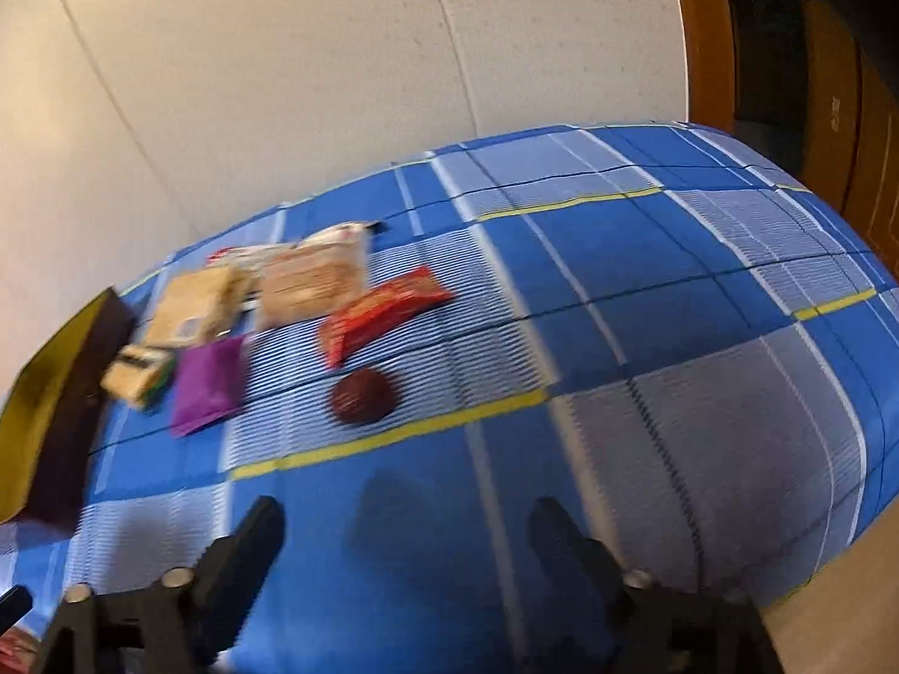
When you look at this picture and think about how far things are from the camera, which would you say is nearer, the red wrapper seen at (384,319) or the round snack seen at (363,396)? the round snack
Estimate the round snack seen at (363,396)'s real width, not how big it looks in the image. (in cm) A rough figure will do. 3 centimetres
